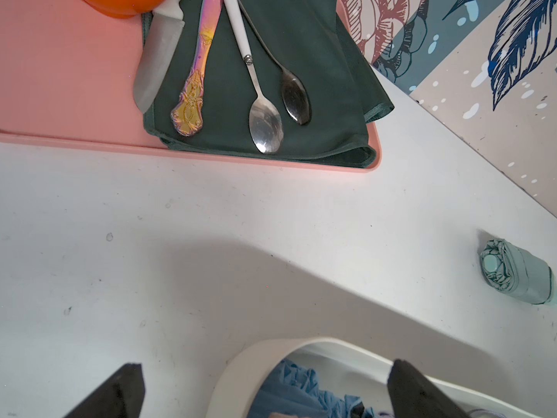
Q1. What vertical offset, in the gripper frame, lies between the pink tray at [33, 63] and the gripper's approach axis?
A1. 10.1 cm up

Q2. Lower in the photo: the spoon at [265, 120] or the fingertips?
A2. the fingertips

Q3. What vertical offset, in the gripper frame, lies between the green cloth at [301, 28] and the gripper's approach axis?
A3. 14.3 cm up

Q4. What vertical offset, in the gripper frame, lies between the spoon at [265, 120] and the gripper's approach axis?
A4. 5.9 cm up

